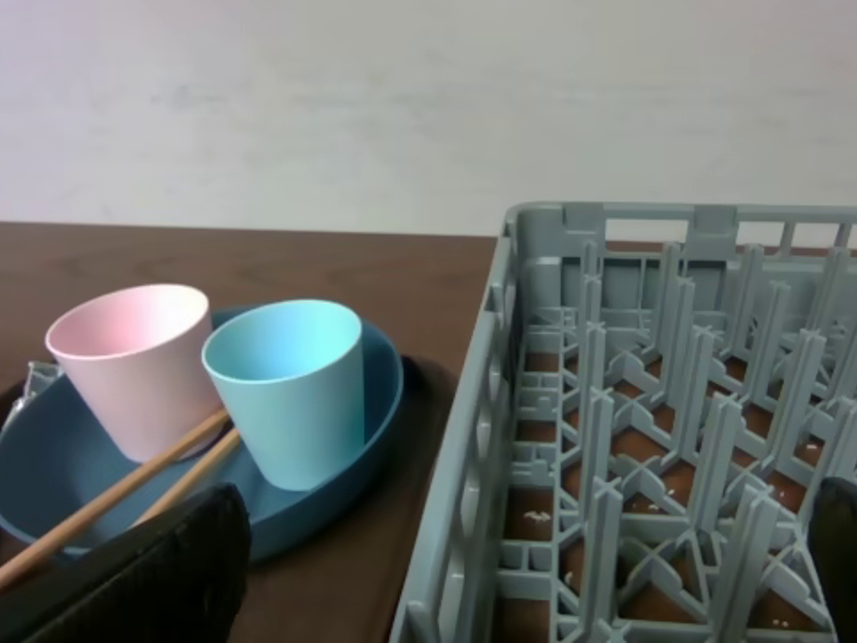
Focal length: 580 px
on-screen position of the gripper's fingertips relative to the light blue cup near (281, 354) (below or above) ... Below.
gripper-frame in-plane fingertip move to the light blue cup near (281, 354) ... 13.0 cm left, then 7.8 cm down.
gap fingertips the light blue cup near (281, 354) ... 25.6 cm.
